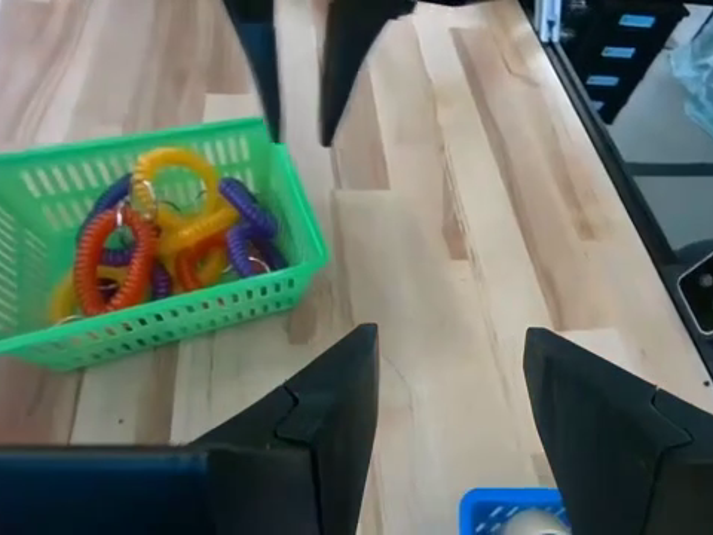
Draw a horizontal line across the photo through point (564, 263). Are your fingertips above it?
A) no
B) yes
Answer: A) no
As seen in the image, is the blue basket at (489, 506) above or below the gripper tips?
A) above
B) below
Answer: B) below
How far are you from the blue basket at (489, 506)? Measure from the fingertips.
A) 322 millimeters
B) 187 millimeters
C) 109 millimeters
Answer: C) 109 millimeters
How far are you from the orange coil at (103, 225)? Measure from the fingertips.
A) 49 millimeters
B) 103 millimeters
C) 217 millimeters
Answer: C) 217 millimeters
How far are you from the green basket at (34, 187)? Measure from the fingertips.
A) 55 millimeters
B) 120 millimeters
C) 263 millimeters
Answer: C) 263 millimeters
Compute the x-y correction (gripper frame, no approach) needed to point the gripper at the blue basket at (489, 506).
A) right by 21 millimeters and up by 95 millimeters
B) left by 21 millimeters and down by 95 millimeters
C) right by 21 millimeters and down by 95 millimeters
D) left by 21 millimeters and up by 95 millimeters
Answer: C) right by 21 millimeters and down by 95 millimeters
